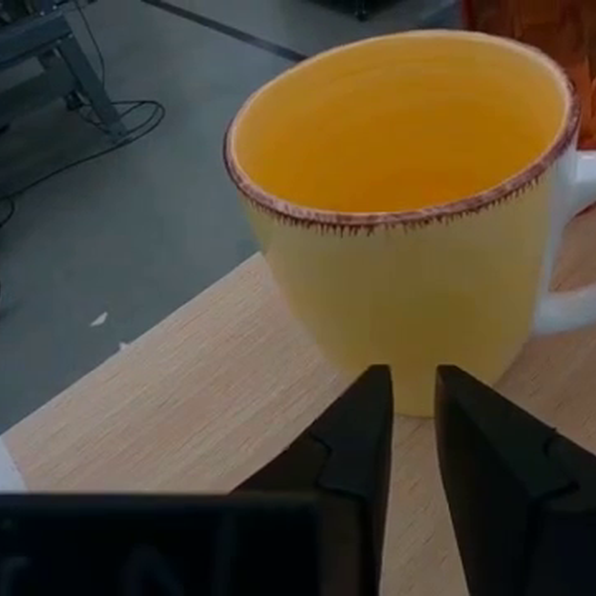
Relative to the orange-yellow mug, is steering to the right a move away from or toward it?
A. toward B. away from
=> A
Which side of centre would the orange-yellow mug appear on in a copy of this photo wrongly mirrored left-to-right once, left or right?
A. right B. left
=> B
